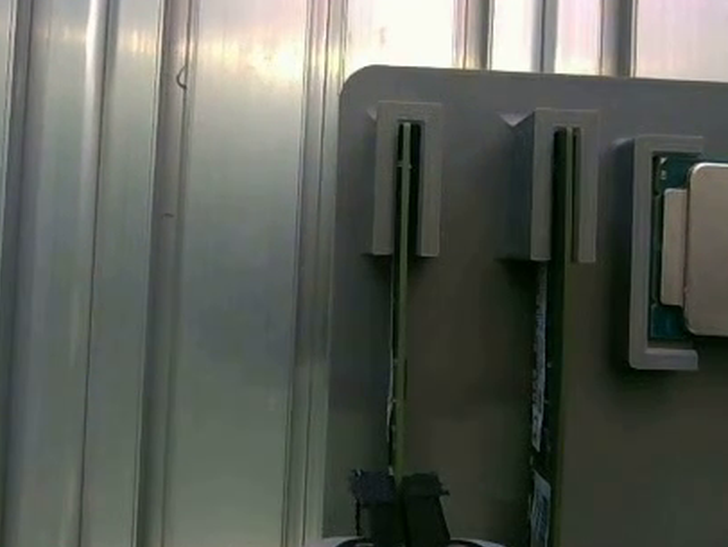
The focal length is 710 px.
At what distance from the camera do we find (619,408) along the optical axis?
0.18 meters

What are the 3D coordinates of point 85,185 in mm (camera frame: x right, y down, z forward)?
(-75, -24, 188)

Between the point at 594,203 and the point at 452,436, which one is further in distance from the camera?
the point at 452,436

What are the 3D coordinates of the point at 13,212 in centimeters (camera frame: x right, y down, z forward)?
(-9.4, -1.6, 18.8)

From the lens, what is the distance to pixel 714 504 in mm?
187

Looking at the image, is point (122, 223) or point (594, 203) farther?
point (122, 223)

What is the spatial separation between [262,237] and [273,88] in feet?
0.13

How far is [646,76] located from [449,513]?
12.8cm

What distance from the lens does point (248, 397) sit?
19.0 cm

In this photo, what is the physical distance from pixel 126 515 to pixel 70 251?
7.2 centimetres

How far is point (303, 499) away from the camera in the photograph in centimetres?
19.1

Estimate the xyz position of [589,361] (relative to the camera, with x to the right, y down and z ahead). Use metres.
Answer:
(0.058, 0.022, 0.183)

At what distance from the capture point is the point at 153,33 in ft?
0.62

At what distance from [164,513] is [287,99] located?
0.12 m

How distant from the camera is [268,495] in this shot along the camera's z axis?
7.52 inches

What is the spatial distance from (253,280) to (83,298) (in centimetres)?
4.6

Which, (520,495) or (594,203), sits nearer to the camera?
(594,203)

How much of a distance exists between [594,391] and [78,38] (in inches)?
6.54

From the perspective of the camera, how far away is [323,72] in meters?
0.19

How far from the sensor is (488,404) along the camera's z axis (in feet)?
0.60

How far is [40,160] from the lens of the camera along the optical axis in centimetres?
18.8
